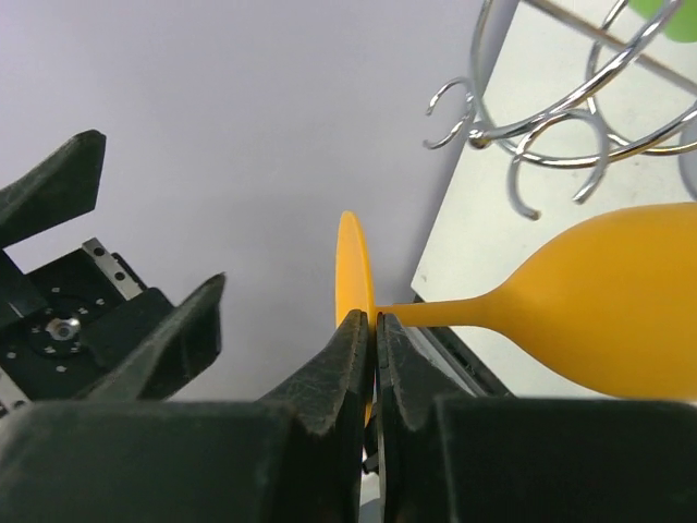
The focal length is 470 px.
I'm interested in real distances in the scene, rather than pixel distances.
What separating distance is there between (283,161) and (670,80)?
0.47 metres

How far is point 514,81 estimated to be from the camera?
23.95 inches

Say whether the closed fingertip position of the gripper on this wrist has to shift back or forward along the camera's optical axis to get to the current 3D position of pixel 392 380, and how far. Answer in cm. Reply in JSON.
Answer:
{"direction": "back", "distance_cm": 6.2}

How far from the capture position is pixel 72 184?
0.852 ft

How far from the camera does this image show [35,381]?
0.849 ft

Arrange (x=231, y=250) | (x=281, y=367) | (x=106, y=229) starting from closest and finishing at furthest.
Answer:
(x=106, y=229)
(x=231, y=250)
(x=281, y=367)

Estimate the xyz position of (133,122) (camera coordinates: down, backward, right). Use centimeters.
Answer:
(-16.2, -56.6, -25.0)

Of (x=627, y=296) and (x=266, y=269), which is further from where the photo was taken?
(x=266, y=269)

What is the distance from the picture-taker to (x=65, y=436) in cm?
3.4

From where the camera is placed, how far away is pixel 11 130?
0.53m

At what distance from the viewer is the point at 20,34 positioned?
50.5 centimetres

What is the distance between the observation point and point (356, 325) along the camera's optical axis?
4.92 inches

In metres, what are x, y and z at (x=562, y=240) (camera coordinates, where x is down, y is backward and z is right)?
(-0.007, -0.150, 0.070)

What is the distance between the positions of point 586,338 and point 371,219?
0.58 metres

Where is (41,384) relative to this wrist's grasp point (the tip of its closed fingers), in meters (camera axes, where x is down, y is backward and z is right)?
(0.047, -0.110, -0.169)

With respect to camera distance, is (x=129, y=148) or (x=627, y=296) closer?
(x=627, y=296)

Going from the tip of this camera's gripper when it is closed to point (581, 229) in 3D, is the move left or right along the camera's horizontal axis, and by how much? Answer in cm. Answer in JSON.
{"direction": "right", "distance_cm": 6.9}

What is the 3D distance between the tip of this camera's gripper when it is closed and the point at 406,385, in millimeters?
64

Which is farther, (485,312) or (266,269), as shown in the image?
(266,269)

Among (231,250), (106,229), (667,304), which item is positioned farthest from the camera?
(231,250)

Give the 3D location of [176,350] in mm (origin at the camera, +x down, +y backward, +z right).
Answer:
(46, -249, -87)

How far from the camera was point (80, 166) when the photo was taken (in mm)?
251

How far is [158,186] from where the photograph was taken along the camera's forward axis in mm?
602

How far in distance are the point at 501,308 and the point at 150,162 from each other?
0.54 m

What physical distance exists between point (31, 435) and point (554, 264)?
140 millimetres

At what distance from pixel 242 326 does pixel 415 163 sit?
1.150 ft

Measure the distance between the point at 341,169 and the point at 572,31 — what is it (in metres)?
0.33
